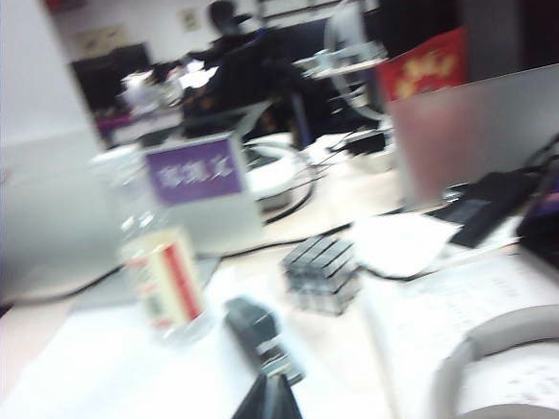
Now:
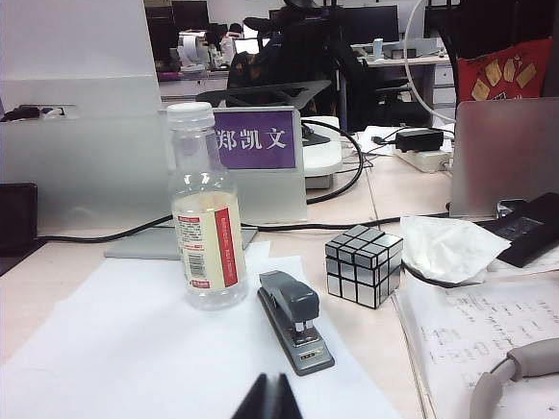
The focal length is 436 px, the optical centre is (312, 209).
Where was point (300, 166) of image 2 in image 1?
[247, 191]
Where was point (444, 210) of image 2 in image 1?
[400, 206]
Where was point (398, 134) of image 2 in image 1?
[345, 140]
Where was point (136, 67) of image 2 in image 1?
[67, 123]
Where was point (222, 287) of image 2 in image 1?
[186, 321]
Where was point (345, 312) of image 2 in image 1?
[311, 323]
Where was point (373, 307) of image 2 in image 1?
[338, 312]
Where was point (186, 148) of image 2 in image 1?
[121, 193]
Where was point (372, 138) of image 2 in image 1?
[325, 149]
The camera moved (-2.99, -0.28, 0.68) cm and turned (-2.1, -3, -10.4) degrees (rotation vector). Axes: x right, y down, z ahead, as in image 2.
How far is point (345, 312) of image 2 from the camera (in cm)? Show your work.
Match in image 1: (311, 323)
Lens distortion: small
Corrected for the turn = (311, 323) rotated by (2.1, 3, 10.4) degrees = (315, 306)
Disparity in x = 315 - 345 = -30 px
Pixels from centre = 315 - 312 = 3 px
Depth = (focal length × move right - pixels from centre × move ahead) / disparity = (436 × (-2.99) - 3 × 0.68) / (-30) = (-1303.64 - 2.04) / (-30) = -1305.68 / (-30) = 43.5 cm
